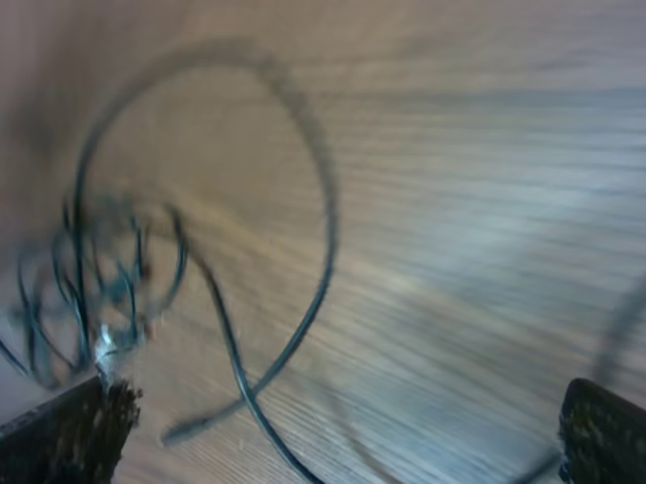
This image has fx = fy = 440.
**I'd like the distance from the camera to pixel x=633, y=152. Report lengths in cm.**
17.8 centimeters

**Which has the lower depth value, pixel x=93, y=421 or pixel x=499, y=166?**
Pixel x=93, y=421

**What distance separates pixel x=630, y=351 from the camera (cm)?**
17.6 centimeters

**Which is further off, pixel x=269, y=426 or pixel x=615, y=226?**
Pixel x=269, y=426

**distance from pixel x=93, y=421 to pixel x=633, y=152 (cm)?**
21.2 centimeters

